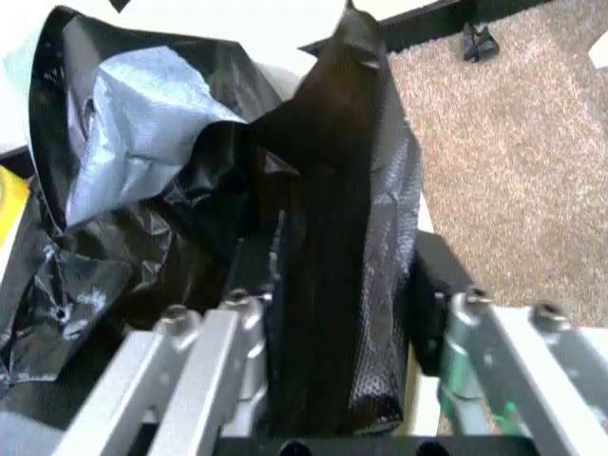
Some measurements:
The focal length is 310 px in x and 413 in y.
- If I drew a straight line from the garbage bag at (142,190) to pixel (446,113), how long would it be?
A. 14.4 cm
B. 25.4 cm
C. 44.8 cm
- C.
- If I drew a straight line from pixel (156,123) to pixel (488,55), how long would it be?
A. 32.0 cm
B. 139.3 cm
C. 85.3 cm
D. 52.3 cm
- D.
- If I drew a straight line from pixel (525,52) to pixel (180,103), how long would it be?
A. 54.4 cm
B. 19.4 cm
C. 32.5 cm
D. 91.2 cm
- A.
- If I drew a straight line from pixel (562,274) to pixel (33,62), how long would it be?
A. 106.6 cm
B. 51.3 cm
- B.
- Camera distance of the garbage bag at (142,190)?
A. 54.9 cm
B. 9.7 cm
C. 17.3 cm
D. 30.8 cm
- C.
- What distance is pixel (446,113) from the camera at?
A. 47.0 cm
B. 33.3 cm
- A.
